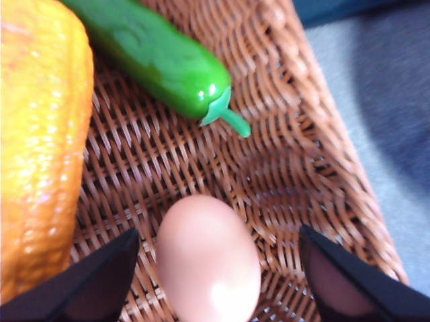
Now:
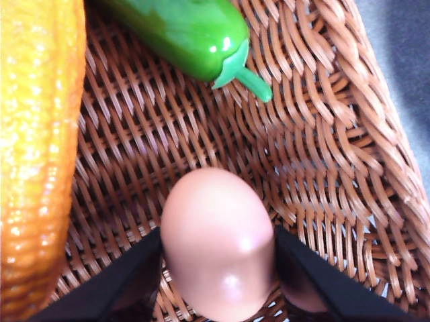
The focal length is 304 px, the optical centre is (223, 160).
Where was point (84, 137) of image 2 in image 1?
[87, 167]
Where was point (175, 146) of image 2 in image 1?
[167, 174]
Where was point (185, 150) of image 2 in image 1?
[176, 178]
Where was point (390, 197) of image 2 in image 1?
[352, 219]
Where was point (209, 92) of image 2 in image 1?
[198, 127]
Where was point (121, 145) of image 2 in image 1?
[120, 174]
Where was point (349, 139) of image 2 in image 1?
[316, 168]
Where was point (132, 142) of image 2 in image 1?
[129, 171]
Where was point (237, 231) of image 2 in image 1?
[221, 249]
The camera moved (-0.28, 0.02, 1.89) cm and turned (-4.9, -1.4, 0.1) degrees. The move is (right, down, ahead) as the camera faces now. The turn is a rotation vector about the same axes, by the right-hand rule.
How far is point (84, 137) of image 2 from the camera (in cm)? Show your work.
Match in image 1: (87, 167)
Lens distortion: small
With the camera's turn undone = (87, 167) rotated by (4.9, 1.4, -0.1) degrees = (96, 141)
Disparity in x = 96 - 84 = 12 px
Pixels from centre = 96 - 223 = -127 px
Depth = (focal length · move right - pixels from centre · move ahead) / disparity = (304 · (-0.28) - (-127) · 1.89) / 12 = (-85.12 - (-240.03)) / 12 = 154.91 / 12 = 12.9 cm
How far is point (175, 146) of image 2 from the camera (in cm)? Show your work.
Match in image 1: (167, 174)
Lens distortion: small
With the camera's turn undone = (167, 174) rotated by (4.9, 1.4, -0.1) degrees = (175, 148)
Disparity in y = 148 - 146 = 2 px, too small to triangulate
Estimated depth ≈ 14.3 cm
